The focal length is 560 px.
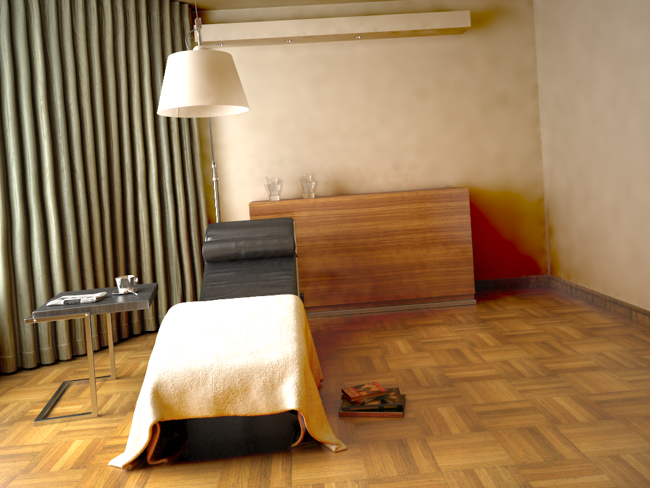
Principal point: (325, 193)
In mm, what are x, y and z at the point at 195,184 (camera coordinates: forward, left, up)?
(4369, 1007, 69)

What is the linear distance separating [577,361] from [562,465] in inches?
43.7

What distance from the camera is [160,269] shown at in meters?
4.11

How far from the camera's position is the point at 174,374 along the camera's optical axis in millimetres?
2114

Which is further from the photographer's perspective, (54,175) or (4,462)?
(54,175)

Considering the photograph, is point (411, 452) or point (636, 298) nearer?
point (411, 452)

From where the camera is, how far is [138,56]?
403cm

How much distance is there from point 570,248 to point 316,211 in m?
2.01

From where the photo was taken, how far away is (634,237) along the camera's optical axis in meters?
3.53

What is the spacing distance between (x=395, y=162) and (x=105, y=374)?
269cm

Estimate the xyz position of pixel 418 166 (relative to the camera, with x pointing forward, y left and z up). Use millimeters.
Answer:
(4695, -784, 229)

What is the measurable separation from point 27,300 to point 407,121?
307cm

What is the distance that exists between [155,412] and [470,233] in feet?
9.43

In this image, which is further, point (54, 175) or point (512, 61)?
point (512, 61)

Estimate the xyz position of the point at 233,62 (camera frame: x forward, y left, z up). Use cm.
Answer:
(274, 45, 64)

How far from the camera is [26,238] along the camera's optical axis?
11.4 ft

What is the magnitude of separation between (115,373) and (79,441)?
77cm

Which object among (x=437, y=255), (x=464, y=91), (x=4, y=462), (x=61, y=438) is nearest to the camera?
(x=4, y=462)

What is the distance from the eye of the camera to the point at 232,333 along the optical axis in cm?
230

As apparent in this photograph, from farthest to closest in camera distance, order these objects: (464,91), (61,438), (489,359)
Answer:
(464,91) → (489,359) → (61,438)

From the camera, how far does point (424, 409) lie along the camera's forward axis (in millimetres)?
2460

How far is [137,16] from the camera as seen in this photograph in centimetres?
407

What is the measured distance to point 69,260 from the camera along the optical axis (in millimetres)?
3591
